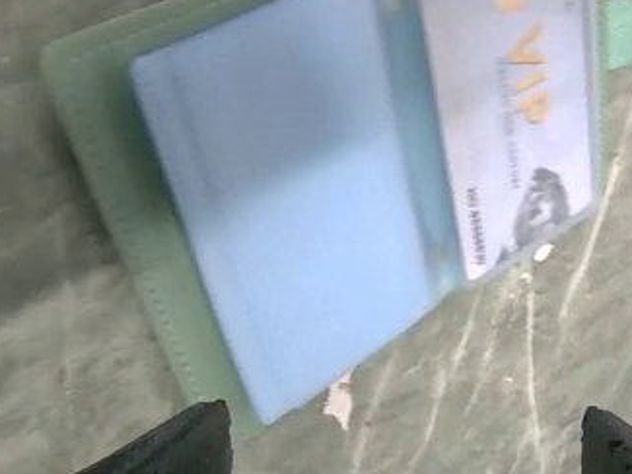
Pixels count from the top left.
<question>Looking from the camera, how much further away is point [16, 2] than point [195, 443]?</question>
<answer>The difference in camera distance, point [16, 2] minus point [195, 443], is 0.035m.</answer>
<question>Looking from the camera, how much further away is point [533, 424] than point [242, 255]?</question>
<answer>The difference in camera distance, point [533, 424] minus point [242, 255], is 0.113m.</answer>
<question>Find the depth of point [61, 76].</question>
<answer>Along the camera's viewing axis, point [61, 76] is 0.168m out.</answer>
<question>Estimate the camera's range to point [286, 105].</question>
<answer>Relative to the camera, point [286, 105] sits at a depth of 0.186m.</answer>
